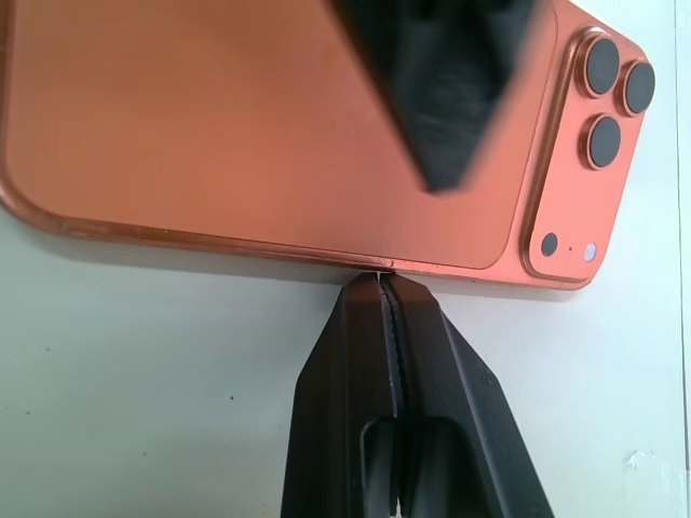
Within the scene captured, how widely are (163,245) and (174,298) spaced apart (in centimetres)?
1.1

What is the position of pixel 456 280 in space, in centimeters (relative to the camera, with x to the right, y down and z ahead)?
(3.1, 0.6, 11.3)

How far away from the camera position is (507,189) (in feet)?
0.378

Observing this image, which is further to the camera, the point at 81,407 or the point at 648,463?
the point at 648,463

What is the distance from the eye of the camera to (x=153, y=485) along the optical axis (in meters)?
0.078

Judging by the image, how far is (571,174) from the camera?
0.403 feet

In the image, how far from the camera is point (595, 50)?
0.114 m

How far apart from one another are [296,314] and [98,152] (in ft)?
0.159

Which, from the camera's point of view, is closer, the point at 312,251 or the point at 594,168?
the point at 312,251

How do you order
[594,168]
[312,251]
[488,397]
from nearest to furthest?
[488,397] → [312,251] → [594,168]

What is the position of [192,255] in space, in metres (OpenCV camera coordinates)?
(-0.029, -0.001, 0.083)

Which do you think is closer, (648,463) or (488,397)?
(488,397)

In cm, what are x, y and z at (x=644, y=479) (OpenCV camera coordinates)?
(11.2, 8.1, 15.5)

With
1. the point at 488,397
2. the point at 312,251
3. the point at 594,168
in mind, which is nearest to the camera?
the point at 488,397

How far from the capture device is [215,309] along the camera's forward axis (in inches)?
3.42

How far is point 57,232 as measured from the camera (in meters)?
0.072

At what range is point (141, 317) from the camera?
0.263ft

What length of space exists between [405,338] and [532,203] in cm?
7.3

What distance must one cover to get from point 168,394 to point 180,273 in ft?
0.077

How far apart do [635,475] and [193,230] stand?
0.175 m

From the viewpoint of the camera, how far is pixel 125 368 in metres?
0.079

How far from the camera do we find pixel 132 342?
79 millimetres
